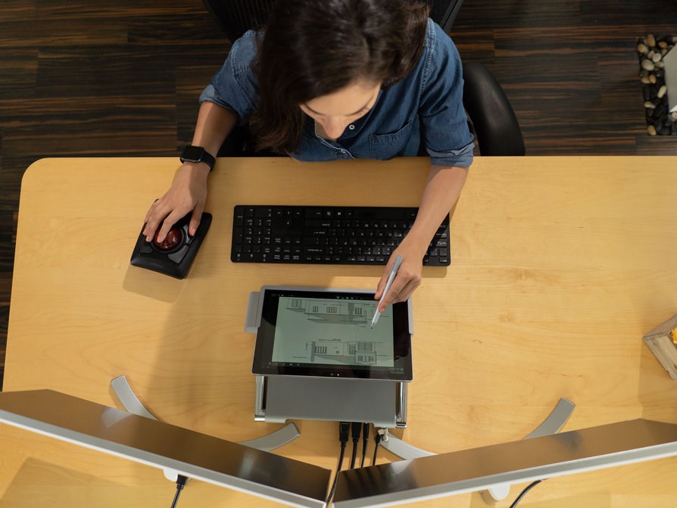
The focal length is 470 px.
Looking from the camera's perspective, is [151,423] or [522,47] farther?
[522,47]

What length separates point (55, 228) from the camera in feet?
3.50

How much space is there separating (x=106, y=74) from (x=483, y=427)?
1.89 metres

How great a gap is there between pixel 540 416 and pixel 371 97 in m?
0.70

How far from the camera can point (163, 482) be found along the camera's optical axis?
94cm

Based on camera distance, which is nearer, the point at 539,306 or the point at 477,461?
the point at 477,461

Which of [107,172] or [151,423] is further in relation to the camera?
[107,172]

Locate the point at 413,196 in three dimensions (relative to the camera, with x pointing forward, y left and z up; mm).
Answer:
(1048, -168, 127)

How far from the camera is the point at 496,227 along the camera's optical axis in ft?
3.36

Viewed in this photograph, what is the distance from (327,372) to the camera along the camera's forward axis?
2.87 ft

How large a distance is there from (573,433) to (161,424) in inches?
25.9

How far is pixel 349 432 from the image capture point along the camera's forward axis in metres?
0.94

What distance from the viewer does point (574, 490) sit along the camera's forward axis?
2.98 ft

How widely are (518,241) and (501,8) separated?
1.30 meters

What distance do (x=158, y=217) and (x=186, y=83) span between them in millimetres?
1089

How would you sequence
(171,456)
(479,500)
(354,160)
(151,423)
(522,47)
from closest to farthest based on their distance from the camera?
(171,456), (151,423), (479,500), (354,160), (522,47)

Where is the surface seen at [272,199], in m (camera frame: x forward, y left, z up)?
(1.06, 0.15, 0.12)

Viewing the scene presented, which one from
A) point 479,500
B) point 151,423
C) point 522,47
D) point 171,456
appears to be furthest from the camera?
point 522,47

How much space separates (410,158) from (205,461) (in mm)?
733

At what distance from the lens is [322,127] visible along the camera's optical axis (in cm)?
89

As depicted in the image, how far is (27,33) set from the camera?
1949 millimetres

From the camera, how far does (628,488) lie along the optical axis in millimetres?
905

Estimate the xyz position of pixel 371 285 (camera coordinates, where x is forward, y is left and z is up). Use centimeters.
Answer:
(101, -7, -7)
